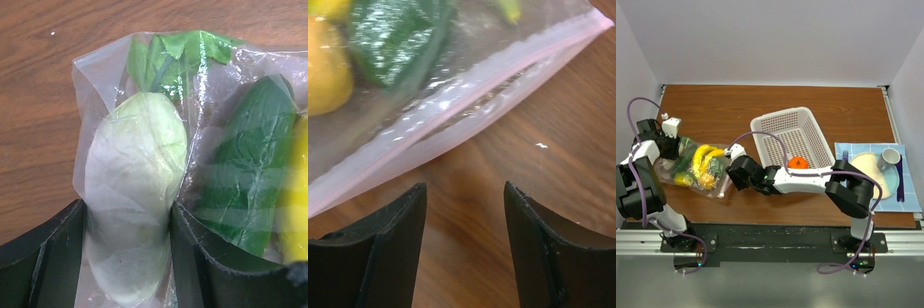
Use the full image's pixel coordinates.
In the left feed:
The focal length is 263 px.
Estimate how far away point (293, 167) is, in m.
0.138
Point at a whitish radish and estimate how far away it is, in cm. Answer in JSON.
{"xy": [135, 154], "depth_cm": 12.4}
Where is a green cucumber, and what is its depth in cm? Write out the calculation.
Location: (246, 180)
Opposite edges: (215, 150), (286, 171)
Size in the image = sqrt((286 - 215)^2 + (171 - 150)^2) = 74 px
True size: about 3.8 cm
Depth = focal length * true size / size in the image = 263 * 3.8 / 74 = 13.5 cm
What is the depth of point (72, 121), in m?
0.174
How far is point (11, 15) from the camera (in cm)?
16.3
